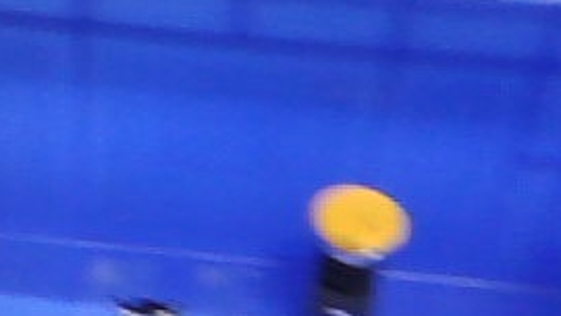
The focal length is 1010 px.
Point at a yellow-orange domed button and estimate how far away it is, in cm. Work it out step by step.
Position in the image: (354, 219)
Edges: (311, 212), (409, 229)
Span in the image = sqrt((409 - 311)^2 + (229 - 212)^2) = 99 px
Physical span: about 4.1 cm
Depth = focal length * physical span / span in the image = 1010 * 4.1 / 99 = 41.8 cm
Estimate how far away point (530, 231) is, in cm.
47.9
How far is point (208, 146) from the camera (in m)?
0.467
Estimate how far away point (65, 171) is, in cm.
48.3
